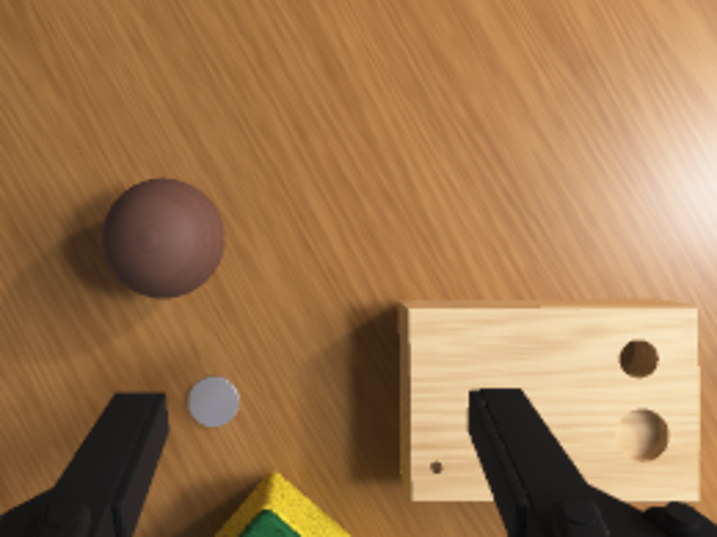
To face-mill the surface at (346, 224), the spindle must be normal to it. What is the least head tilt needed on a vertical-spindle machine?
roughly 0°

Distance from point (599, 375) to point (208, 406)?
roughly 13.7 cm

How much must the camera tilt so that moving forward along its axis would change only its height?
roughly 5°

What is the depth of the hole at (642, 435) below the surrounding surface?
roughly 0.6 cm

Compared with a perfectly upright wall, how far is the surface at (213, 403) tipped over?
roughly 90°

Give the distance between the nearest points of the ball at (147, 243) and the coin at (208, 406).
roughly 3.6 cm

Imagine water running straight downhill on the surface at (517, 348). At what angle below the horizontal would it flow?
roughly 0°

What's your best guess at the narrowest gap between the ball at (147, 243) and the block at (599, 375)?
roughly 6.6 cm

